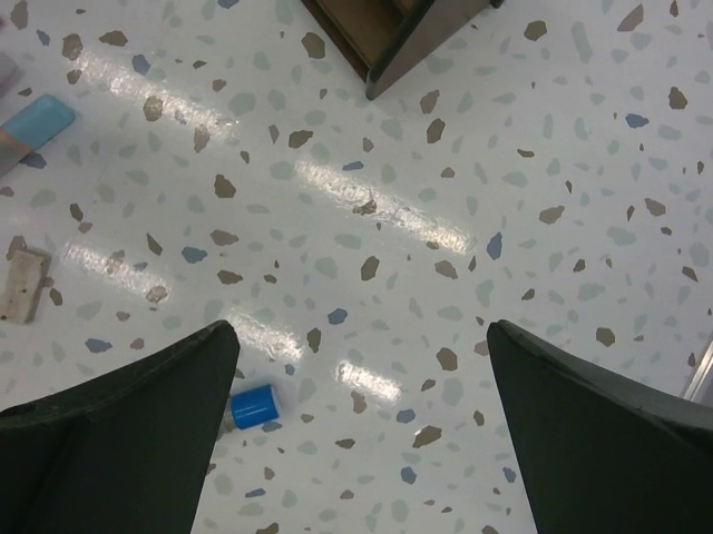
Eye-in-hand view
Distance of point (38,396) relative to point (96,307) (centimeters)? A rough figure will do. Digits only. 8
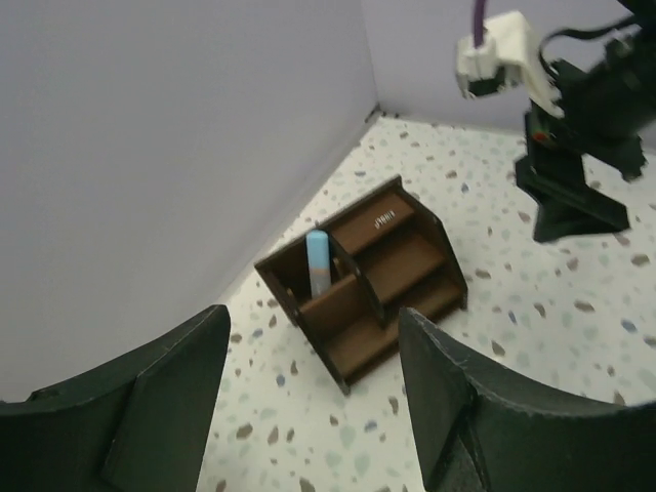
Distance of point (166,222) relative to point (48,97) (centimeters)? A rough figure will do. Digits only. 19
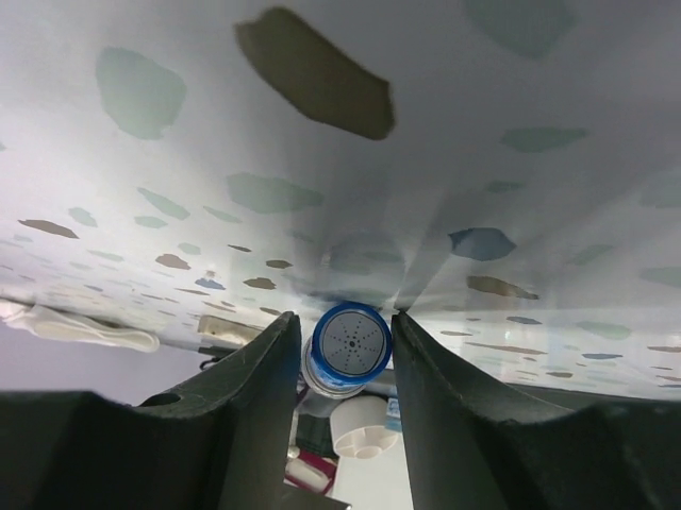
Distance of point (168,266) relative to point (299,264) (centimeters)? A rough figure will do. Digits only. 6
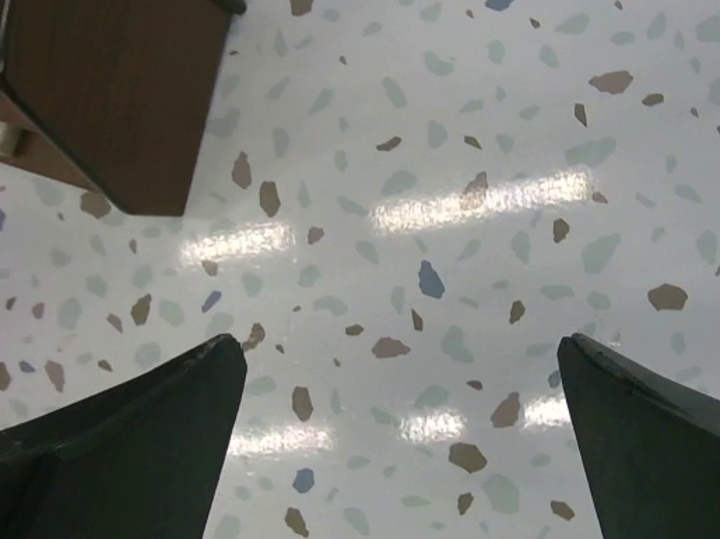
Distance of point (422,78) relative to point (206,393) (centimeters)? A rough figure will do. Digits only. 23
